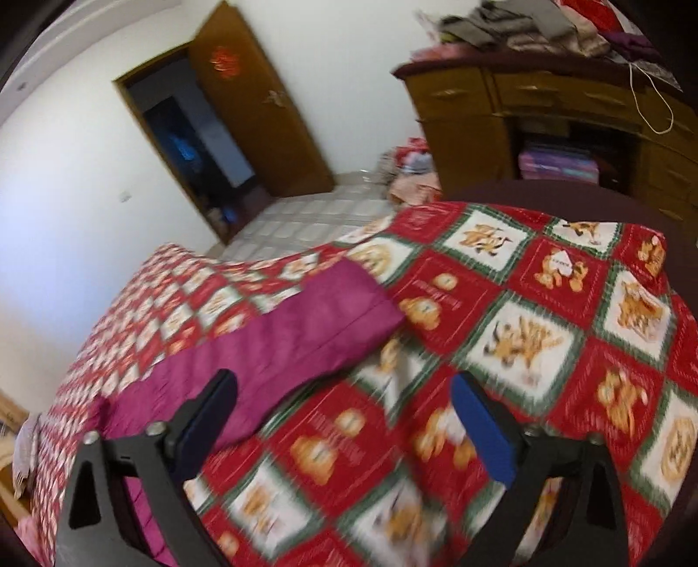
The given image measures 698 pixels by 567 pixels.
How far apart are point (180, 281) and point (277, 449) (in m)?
0.602

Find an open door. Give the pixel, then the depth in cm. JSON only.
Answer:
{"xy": [262, 100], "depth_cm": 161.4}

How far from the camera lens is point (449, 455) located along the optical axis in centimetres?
15.8

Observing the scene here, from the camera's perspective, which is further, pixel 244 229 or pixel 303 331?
pixel 244 229

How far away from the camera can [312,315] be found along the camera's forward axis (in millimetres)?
252

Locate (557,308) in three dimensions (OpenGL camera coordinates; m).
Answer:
(0.188, -0.008, -0.182)

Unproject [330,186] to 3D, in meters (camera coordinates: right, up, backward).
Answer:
(-0.101, 0.938, -2.114)

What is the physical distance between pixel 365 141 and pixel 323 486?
1.848m

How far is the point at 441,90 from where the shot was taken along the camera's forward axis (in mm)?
620

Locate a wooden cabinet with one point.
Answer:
(545,122)

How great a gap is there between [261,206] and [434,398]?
2.981m

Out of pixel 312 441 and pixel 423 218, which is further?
pixel 423 218

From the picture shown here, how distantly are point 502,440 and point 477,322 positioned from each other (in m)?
0.166

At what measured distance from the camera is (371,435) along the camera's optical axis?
0.603ft

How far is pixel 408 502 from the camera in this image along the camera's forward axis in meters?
0.142

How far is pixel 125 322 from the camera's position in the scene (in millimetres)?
689

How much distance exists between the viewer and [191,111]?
225.9 centimetres

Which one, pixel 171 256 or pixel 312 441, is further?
pixel 171 256

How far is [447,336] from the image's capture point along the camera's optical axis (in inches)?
8.67
